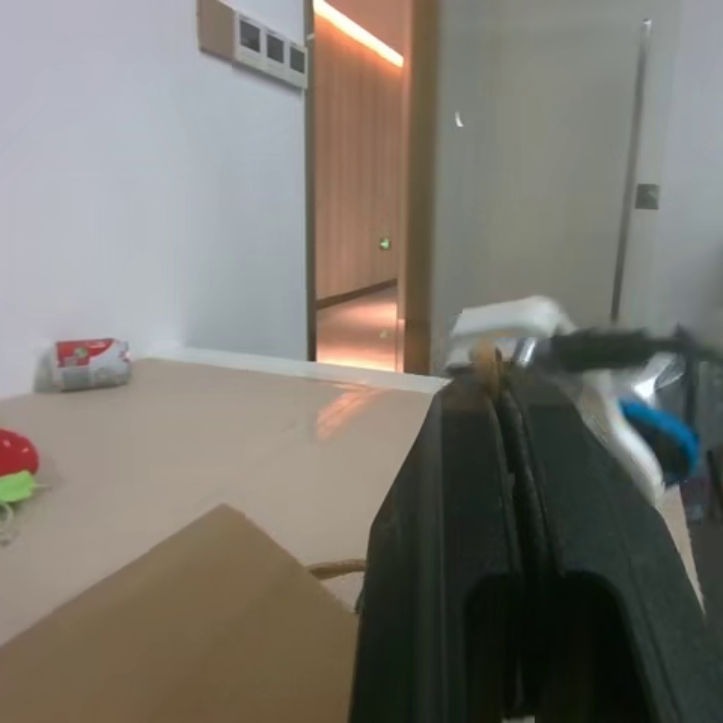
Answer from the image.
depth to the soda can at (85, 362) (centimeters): 76
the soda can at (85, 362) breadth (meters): 0.06
